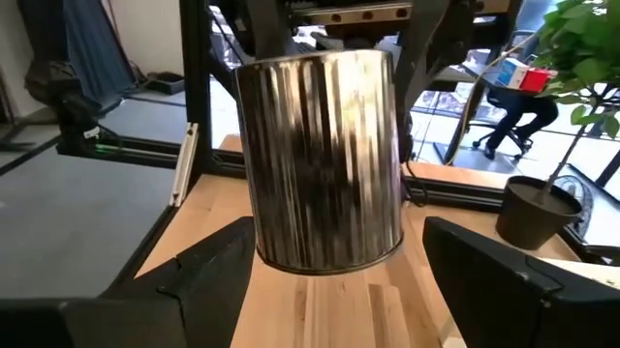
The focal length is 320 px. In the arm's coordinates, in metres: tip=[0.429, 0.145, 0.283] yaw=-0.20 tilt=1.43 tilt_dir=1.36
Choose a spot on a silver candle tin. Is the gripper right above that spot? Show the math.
Silver candle tin: pixel (320, 159)
Where the gripper would land: (343, 243)
Offset right in the picture ≈ -0.011 m
Offset up in the picture ≈ 0.011 m
Picture right, in the arm's axes = (cos(yaw), sin(yaw)) = (cos(-0.20), sin(-0.20)) = (0.980, -0.199)
Picture up, in the arm's axes = (-sin(yaw), cos(yaw)) = (0.199, 0.980)
Move = offset right * picture right + offset up * picture up = -0.011 * (0.980, -0.199) + 0.011 * (0.199, 0.980) = (-0.009, 0.013) m
New position = tip + move = (0.429, 0.145) + (-0.009, 0.013) = (0.420, 0.158) m
Length of the move = sqrt((-0.009)^2 + 0.013^2) = 0.016 m
Lined up (within 0.02 m)? 0.016 < 0.02, so yes
